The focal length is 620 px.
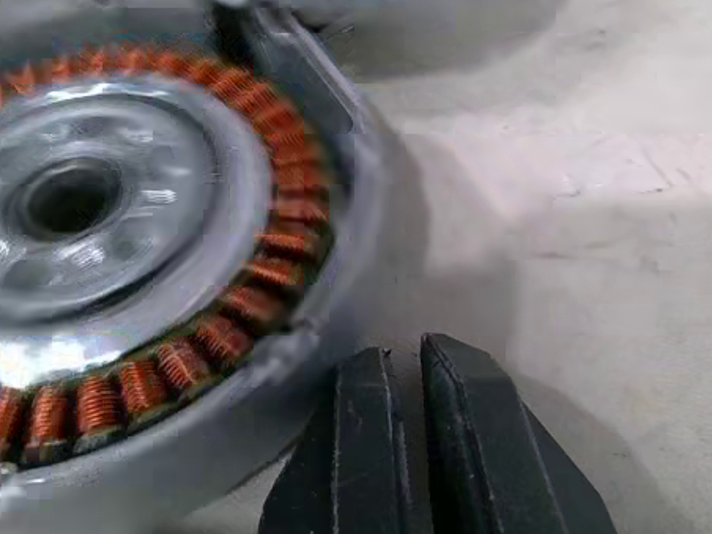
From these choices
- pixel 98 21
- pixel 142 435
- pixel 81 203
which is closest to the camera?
pixel 142 435

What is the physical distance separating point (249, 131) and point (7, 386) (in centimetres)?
5.3

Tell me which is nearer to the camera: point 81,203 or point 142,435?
point 142,435

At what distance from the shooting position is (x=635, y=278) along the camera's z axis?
0.346ft

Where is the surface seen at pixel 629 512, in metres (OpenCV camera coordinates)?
(0.038, 0.034, 0.085)

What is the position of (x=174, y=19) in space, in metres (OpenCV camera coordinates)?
(-0.034, -0.046, 0.118)

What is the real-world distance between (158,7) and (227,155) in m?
0.040

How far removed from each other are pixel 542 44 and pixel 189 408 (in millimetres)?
109

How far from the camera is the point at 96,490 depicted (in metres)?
0.072

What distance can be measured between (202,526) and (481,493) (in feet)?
0.147

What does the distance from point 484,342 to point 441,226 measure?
24mm

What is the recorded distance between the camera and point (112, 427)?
7.5cm

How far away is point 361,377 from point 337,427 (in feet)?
0.034

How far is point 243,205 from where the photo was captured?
9.1 centimetres

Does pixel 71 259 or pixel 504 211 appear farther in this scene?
pixel 504 211

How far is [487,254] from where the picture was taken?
11.0cm

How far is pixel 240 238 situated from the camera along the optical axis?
0.292ft

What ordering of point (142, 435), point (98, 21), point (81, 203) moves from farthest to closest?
point (98, 21) > point (81, 203) > point (142, 435)

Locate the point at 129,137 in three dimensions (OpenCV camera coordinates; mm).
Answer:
(-37, -21, 102)

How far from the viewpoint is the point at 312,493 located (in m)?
0.062

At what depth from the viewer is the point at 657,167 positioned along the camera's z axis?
11.8 centimetres

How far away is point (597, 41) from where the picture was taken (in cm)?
13.7

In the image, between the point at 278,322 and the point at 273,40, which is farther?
the point at 273,40
